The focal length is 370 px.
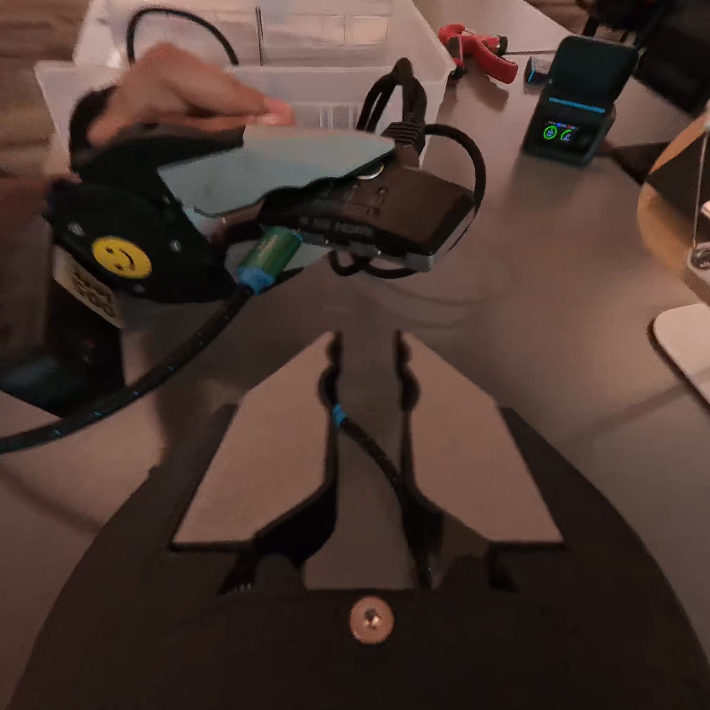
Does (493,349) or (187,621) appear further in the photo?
(493,349)

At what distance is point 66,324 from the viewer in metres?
0.15

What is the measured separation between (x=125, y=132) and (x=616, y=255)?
1.200 ft

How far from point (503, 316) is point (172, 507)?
0.26 m

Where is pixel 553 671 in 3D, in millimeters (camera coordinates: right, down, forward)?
(25, 39, 43)

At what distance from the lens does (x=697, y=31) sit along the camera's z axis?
143.6 cm

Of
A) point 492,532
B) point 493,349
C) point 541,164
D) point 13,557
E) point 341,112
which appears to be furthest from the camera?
point 541,164

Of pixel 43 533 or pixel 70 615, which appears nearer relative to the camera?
pixel 70 615

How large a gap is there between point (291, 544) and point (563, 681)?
0.04 metres

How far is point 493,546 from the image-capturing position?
0.200 ft

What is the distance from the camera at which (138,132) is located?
15.3 cm

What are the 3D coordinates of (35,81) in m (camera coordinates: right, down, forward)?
(-1.691, -1.456, 2.098)

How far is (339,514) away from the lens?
0.20 meters

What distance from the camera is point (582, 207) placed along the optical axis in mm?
359

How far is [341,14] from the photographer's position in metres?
0.40

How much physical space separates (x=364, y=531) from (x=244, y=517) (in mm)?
141

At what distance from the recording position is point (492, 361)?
9.98 inches

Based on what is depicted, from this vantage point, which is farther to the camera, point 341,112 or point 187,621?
point 341,112

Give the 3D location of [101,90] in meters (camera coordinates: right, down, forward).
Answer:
(-0.127, -0.133, 0.197)

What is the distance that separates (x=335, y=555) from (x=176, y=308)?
20.0 cm

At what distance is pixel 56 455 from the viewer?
21.0cm

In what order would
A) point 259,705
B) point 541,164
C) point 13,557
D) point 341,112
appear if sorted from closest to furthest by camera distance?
point 259,705, point 13,557, point 341,112, point 541,164

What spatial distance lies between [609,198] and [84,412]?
0.47m
